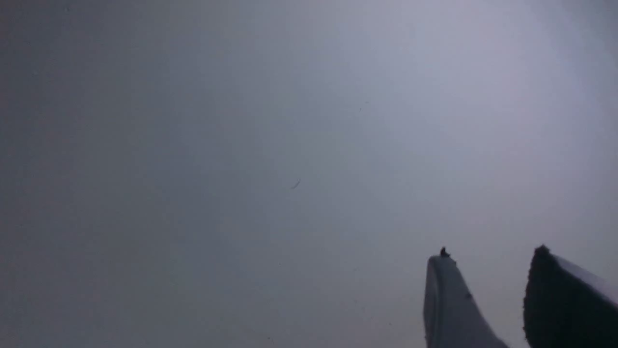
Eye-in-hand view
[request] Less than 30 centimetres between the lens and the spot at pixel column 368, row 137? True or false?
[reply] False.
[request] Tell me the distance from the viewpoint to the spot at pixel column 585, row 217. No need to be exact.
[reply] 53 centimetres.
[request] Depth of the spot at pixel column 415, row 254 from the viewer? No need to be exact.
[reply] 46 centimetres.
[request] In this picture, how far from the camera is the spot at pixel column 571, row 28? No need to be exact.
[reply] 59 centimetres.
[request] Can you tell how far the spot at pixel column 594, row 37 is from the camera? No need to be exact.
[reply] 59 centimetres.
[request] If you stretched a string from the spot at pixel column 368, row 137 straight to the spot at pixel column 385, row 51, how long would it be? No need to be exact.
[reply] 11 centimetres.
